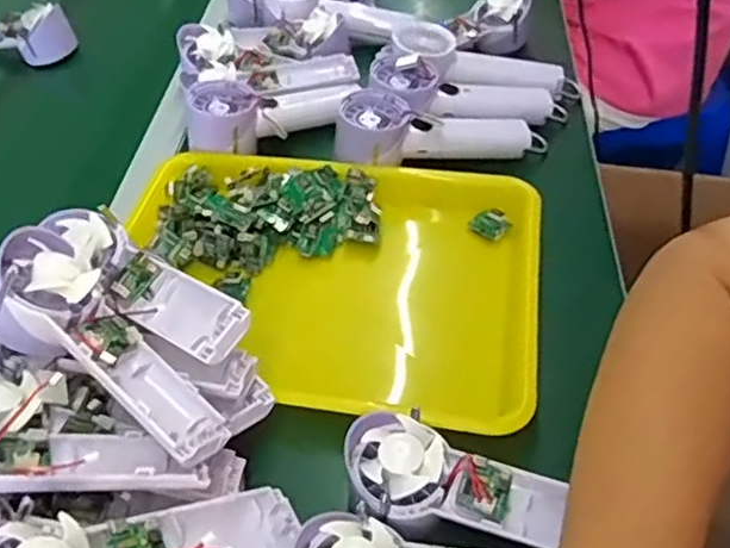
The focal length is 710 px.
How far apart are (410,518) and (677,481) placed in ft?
0.49

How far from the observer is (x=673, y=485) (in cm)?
30.6

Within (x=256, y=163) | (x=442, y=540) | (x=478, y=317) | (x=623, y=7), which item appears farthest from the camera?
(x=623, y=7)

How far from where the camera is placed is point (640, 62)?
1.02 m

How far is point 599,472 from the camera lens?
1.057 ft

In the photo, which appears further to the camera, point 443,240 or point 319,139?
point 319,139

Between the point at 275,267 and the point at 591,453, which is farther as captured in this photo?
the point at 275,267

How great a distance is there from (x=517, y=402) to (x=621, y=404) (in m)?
0.12

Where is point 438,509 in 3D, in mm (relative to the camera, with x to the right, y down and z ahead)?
(42, 133, 401)

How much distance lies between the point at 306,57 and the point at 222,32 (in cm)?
9.6

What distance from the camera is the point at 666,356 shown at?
1.073 feet

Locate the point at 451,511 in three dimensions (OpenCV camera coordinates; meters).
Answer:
(0.049, 0.135, 0.401)

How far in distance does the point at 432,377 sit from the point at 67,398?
0.809 feet

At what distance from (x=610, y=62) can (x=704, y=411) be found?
0.82m

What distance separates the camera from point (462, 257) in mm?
577

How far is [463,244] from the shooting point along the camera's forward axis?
0.58 metres

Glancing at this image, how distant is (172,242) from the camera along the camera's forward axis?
566 mm

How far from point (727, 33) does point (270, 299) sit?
2.682 ft

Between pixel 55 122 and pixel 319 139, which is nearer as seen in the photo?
pixel 319 139

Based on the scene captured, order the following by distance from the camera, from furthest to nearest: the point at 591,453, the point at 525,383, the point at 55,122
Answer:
the point at 55,122, the point at 525,383, the point at 591,453

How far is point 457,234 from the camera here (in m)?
0.59

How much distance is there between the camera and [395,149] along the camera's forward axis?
61.5 cm

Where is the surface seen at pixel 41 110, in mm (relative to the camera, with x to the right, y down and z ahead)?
(-383, -193, 837)
